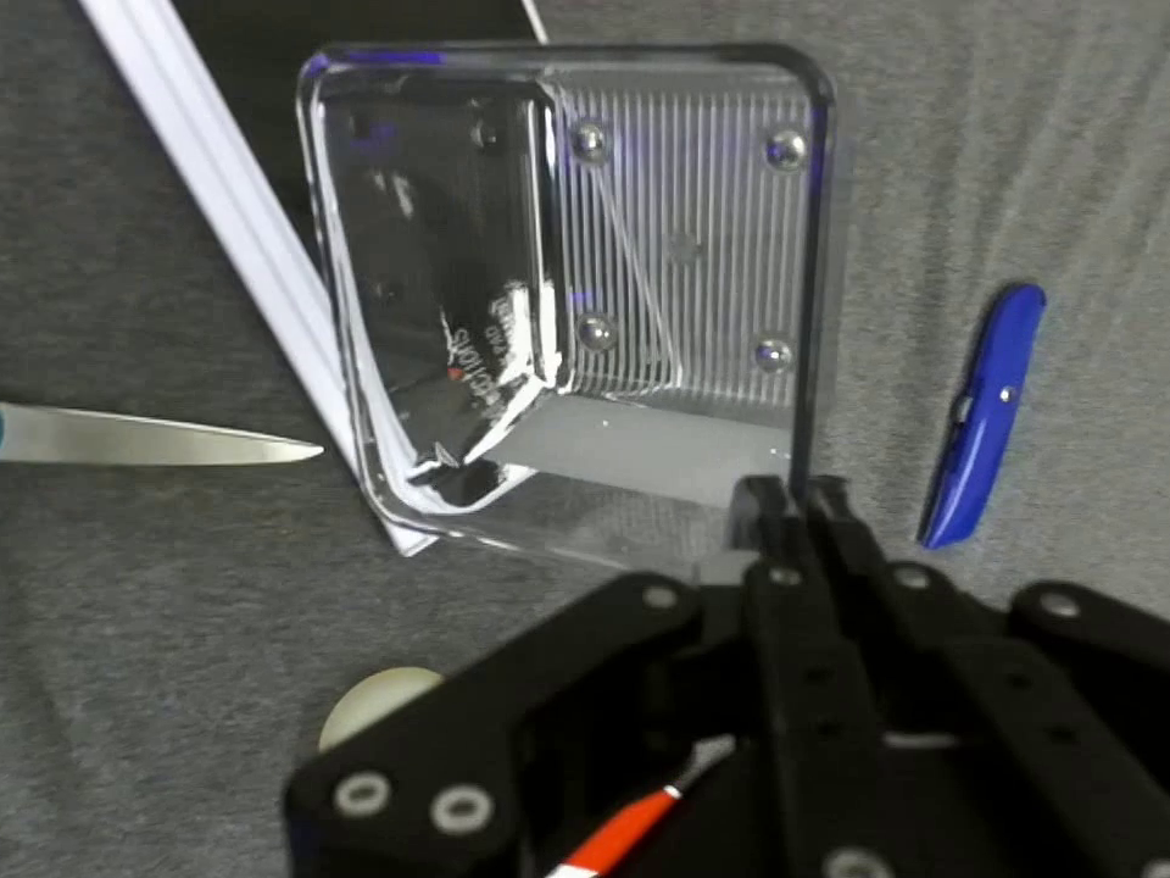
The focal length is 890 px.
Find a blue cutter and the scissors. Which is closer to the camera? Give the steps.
Blue cutter: pixel (990, 421), depth ≈ 44.5 cm
Scissors: pixel (93, 435), depth ≈ 26.7 cm
Comparison: 26.7 < 44.5
Answer: scissors
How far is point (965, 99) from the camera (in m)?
0.430
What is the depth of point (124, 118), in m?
0.263
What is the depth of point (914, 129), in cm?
41.5
